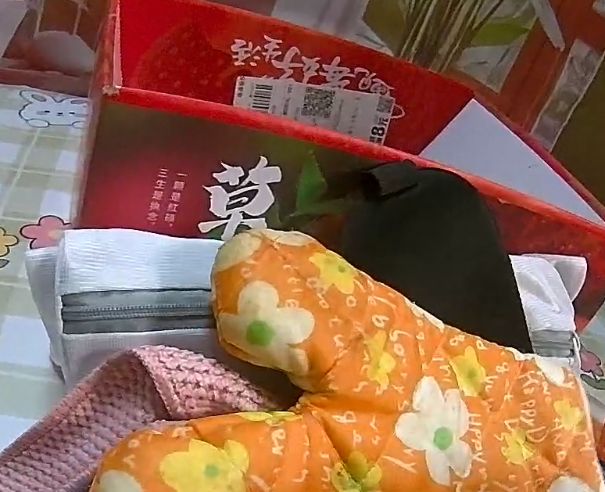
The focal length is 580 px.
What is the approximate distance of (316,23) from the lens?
620 mm

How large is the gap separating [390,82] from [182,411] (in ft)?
1.237

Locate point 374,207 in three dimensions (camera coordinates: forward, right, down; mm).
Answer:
(232, 28, -16)

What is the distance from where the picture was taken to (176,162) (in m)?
0.216

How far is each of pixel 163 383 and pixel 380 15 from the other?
570 mm

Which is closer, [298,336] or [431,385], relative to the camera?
[298,336]

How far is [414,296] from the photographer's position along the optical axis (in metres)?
0.229

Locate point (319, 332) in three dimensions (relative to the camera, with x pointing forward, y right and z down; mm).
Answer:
(158, 5, 23)

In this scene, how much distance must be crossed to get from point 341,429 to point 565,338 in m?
0.177

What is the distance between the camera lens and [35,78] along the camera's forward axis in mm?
603

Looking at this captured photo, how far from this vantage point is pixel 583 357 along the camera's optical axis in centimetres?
44.9

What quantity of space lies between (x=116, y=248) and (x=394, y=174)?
0.116 meters

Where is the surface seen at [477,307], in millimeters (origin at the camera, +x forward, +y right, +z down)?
(243, 75, 24)

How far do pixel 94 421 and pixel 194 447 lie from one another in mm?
50

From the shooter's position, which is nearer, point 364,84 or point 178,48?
point 178,48

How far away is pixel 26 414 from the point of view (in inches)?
8.60

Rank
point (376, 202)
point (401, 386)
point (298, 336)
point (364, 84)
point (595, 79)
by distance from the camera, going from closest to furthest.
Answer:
point (298, 336), point (401, 386), point (376, 202), point (364, 84), point (595, 79)

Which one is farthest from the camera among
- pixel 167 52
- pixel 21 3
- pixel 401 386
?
pixel 21 3

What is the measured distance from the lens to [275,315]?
0.507 ft

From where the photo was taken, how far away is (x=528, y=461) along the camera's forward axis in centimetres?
19.7

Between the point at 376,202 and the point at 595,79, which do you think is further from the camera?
the point at 595,79

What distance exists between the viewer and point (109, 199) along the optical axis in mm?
217

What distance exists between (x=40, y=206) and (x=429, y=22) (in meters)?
0.476
